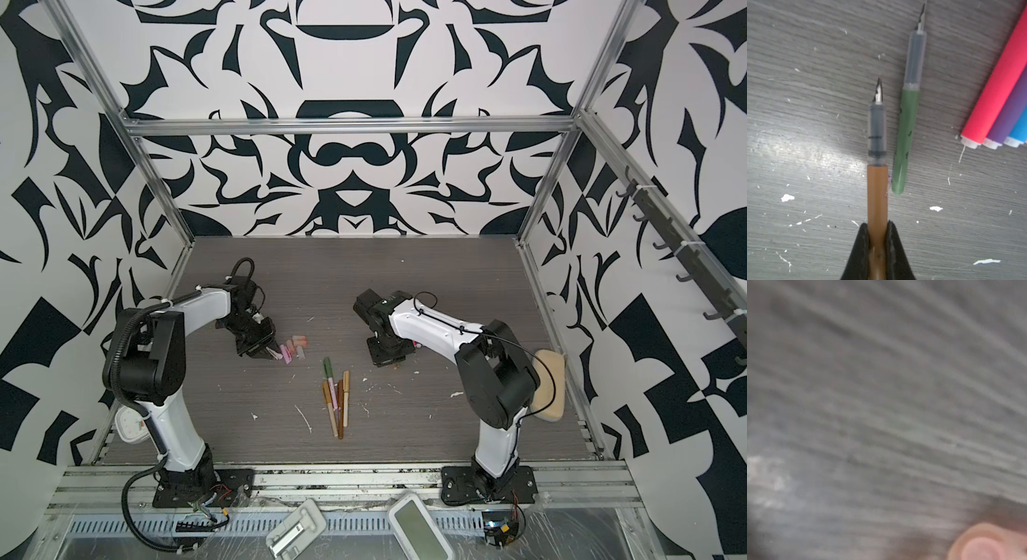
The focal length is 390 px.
Query: Quick one: depth of point (936, 305)?
Result: 63 millimeters.
Query: point (843, 537) vs point (1007, 542), which is further away
Result: Point (1007, 542).
Query: Can you tell me whether point (971, 345) or point (994, 550) is closer to the camera?
Result: Point (971, 345).
